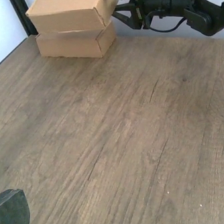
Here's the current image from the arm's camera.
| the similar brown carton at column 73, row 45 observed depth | 665 millimeters |
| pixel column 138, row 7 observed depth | 506 millimeters |
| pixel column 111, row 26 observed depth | 680 millimeters |
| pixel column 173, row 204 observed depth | 360 millimeters |
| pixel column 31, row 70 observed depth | 698 millimeters |
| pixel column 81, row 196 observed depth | 408 millimeters |
